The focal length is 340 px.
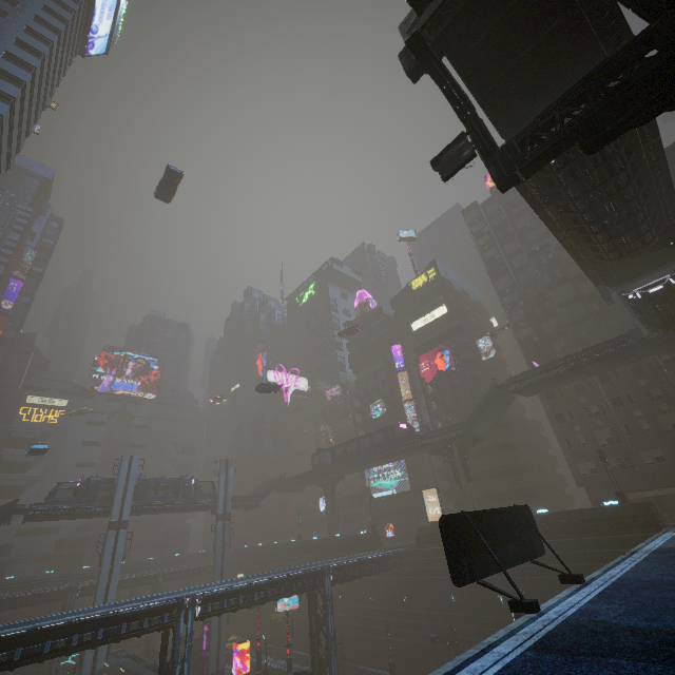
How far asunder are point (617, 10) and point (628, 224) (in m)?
10.4

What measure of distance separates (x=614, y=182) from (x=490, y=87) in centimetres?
778

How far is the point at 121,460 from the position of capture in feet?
152

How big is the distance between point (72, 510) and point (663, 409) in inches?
2718

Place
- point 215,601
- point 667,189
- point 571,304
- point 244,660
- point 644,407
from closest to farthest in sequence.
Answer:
point 667,189 < point 215,601 < point 644,407 < point 571,304 < point 244,660

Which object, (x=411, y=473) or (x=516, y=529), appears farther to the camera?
(x=411, y=473)

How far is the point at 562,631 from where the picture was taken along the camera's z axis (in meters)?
8.47

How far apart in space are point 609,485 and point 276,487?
4872 cm

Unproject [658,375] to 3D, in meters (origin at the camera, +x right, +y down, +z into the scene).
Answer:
(35.06, 4.20, 36.84)

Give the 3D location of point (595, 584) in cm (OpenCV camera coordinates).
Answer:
(957, 918, 1252)

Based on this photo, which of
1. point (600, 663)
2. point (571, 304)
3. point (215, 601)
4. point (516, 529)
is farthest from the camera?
point (571, 304)

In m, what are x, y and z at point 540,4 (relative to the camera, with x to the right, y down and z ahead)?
(7.84, -12.85, 13.03)

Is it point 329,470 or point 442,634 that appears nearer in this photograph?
point 442,634

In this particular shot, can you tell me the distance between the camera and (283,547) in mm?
60156

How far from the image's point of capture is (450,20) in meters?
12.9

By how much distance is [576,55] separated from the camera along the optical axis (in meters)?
13.5

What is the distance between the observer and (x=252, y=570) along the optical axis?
64.2 m

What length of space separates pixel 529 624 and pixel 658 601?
3.98m

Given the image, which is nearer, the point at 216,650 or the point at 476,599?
the point at 476,599

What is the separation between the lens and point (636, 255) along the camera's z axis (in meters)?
22.1

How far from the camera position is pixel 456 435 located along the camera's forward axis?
137ft

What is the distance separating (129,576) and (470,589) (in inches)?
2367

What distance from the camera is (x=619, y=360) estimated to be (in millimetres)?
33031
